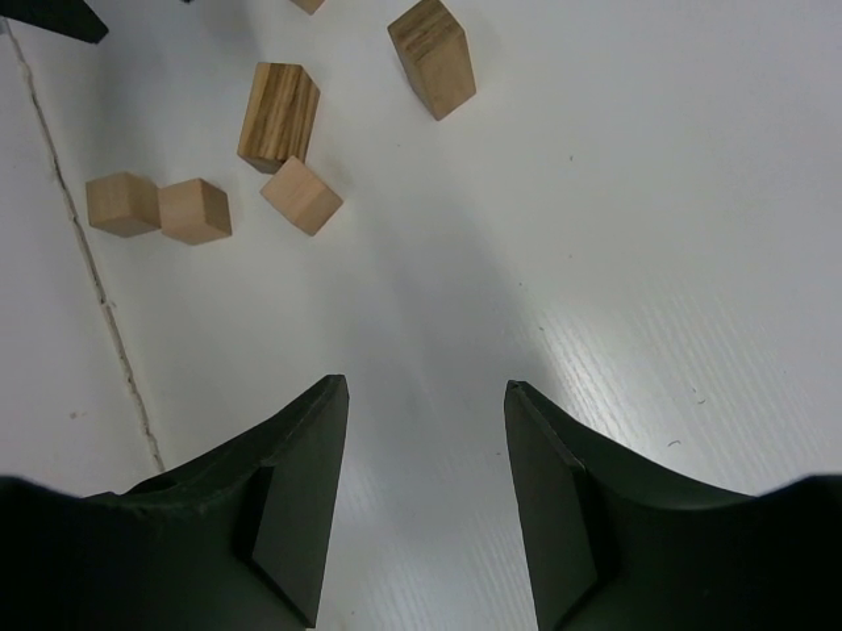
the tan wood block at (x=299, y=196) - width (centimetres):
3.9
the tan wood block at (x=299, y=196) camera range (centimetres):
29.3
